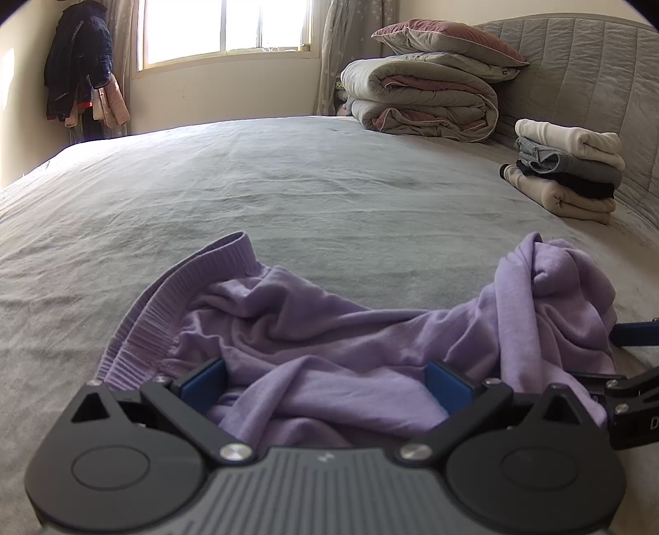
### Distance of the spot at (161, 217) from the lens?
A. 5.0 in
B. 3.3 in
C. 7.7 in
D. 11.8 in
D

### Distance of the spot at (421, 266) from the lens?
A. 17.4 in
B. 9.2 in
B

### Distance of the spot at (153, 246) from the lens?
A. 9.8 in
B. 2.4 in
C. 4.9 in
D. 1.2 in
A

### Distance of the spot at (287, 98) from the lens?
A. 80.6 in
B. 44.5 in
A

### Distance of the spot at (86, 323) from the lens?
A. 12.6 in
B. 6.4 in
B

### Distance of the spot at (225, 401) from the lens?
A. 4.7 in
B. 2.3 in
A

